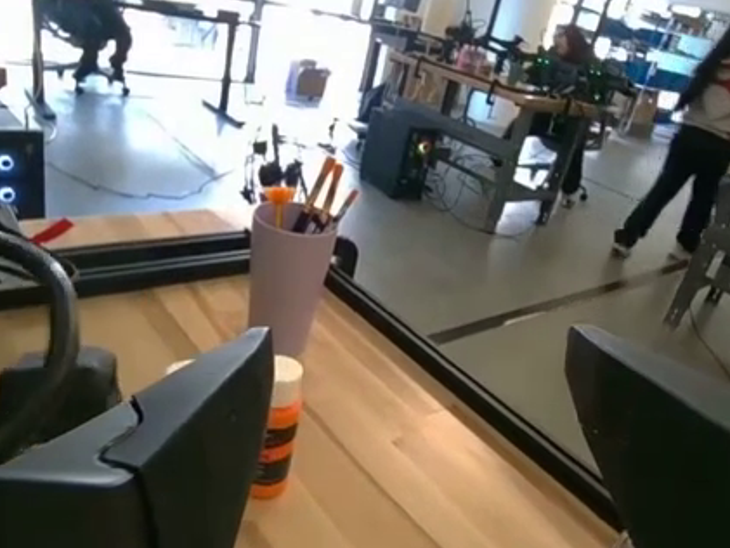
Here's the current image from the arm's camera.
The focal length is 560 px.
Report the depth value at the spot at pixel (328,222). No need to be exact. Somewhere near 50 centimeters.
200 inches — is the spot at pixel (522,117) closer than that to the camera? yes
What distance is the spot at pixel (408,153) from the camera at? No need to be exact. About 346 centimeters.
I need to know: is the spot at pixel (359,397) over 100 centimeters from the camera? no
